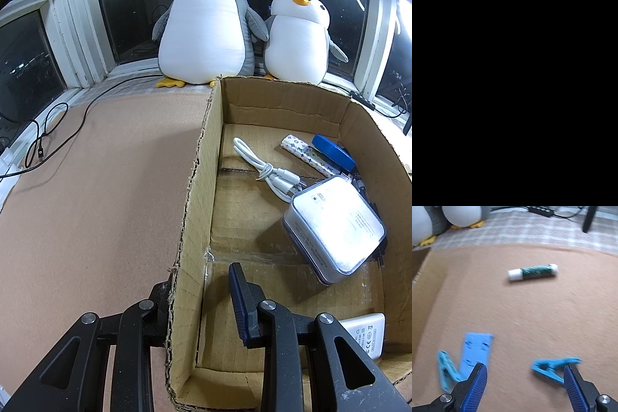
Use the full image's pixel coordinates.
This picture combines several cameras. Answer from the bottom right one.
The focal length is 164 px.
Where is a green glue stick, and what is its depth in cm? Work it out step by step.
Pixel: (532, 271)
Edges: (507, 276), (557, 269)
Span in pixels = √((557 − 507)² + (276 − 269)²) = 50 px
Physical span ≈ 7.3 cm
Depth = focal length × physical span / span in pixels = 164 × 7.3 / 50 = 23.9 cm
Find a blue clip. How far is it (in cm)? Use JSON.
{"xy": [553, 368], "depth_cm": 17.1}
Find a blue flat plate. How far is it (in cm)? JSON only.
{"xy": [476, 349], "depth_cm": 19.8}
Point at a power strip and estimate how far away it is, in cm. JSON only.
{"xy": [541, 210], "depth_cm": 31.2}
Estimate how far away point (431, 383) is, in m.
0.196
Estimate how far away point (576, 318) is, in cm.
19.9
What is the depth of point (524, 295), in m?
0.226
